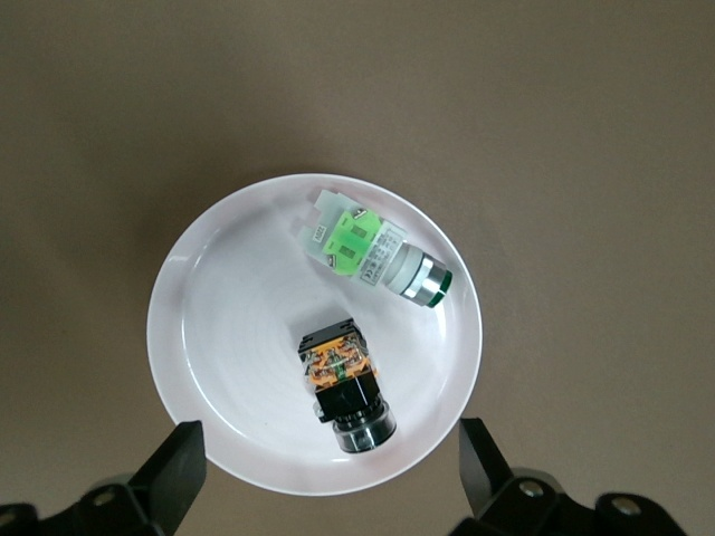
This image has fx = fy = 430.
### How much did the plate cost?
I can't tell the plate's price from a photo.

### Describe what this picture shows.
Two small electrical components with round metallic ends lie on a round white plate on a brownish surface, with two black gripper fingers at the bottom edge.

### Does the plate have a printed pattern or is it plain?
Plain, with no printed pattern

### Estimate the left/right move needed to align the gripper with the plate at pixel (201, 335). Round it. Tell me briefly.
Maybe 3 inches left.

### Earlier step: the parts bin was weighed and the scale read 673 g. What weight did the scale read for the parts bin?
673 g

### Using the camera on the wrist, should the hand be nudged up or down to point right at the plate at pixel (201, 335)? Tell me briefly.
That's a move up.

### Am I, at my fingertips, closer than 5 inches to the switch at pixel (344, 380)? (Y/N)
Y

